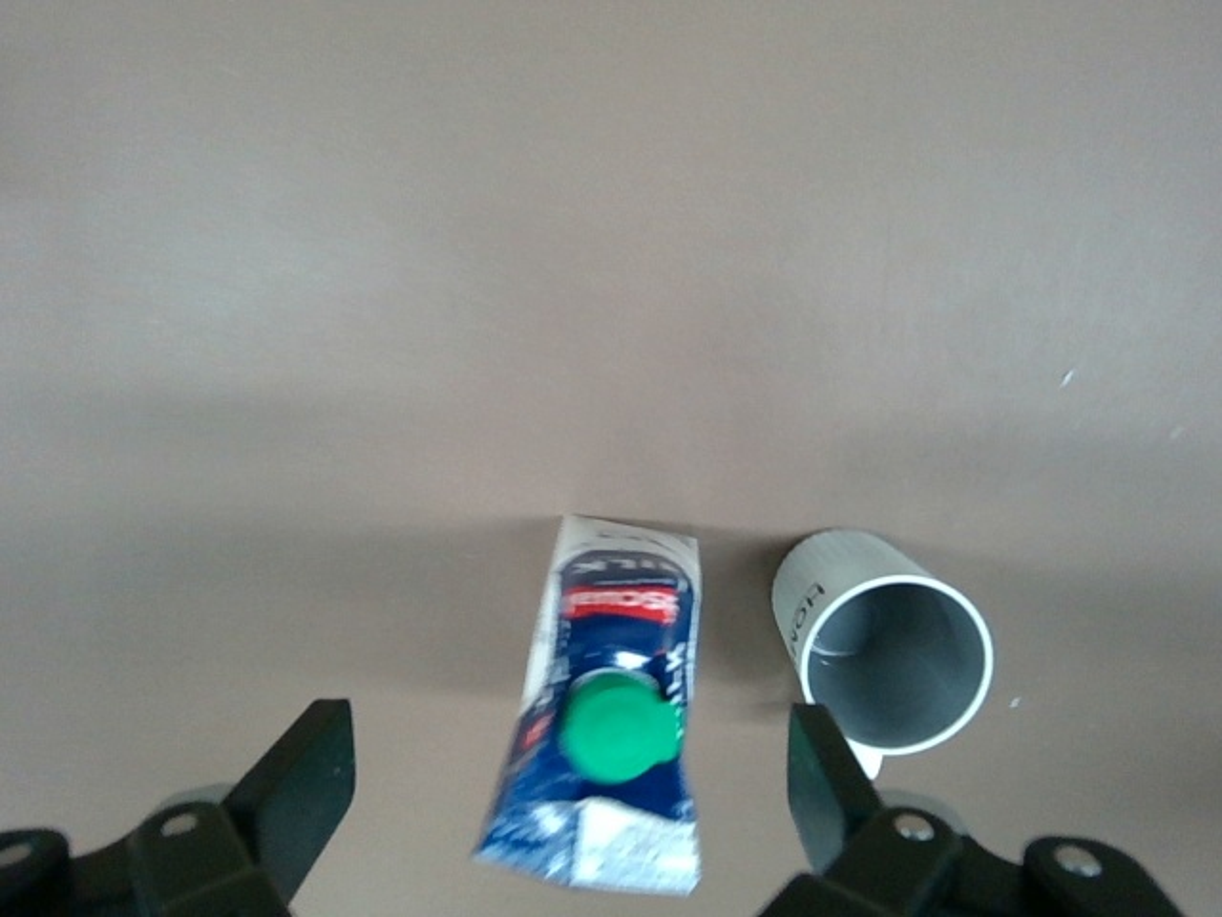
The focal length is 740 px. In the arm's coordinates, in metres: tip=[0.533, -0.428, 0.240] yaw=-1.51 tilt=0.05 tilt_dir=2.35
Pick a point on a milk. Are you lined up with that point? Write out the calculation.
Milk: at (608, 736)
Spot straight below the gripper: (596, 620)
Gap right in the image ≈ 0.006 m
Gap up in the image ≈ -0.024 m
Image right, in the arm's axes = (cos(yaw), sin(yaw)) = (cos(-1.51), sin(-1.51)) = (0.061, -0.998)
Image up, in the arm's axes = (-sin(yaw), cos(yaw)) = (0.998, 0.061)
Move = gap right × image right + gap up × image up = 0.006 × (0.061, -0.998) + (-0.024) × (0.998, 0.061) = (-0.024, -0.007) m
Goal = tip + move = (0.533, -0.428) + (-0.024, -0.007) = (0.509, -0.435) m
Length of the move = √((-0.024)² + (-0.007)²) = 0.025 m
Lined up (within 0.02 m)? 0.025 ≥ 0.02, so no
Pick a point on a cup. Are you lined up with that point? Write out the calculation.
Cup: at (888, 650)
Spot straight below the gripper: (596, 620)
Gap right in the image ≈ 0.146 m
Gap up in the image ≈ -0.067 m
Image right, in the arm's axes = (cos(yaw), sin(yaw)) = (cos(-1.51), sin(-1.51)) = (0.061, -0.998)
Image up, in the arm's axes = (-sin(yaw), cos(yaw)) = (0.998, 0.061)
Move = gap right × image right + gap up × image up = 0.146 × (0.061, -0.998) + (-0.067) × (0.998, 0.061) = (-0.058, -0.150) m
Goal = tip + move = (0.533, -0.428) + (-0.058, -0.150) = (0.475, -0.578) m
Length of the move = √((-0.058)² + (-0.150)²) = 0.161 m
Lined up (within 0.02 m)? 0.161 ≥ 0.02, so no
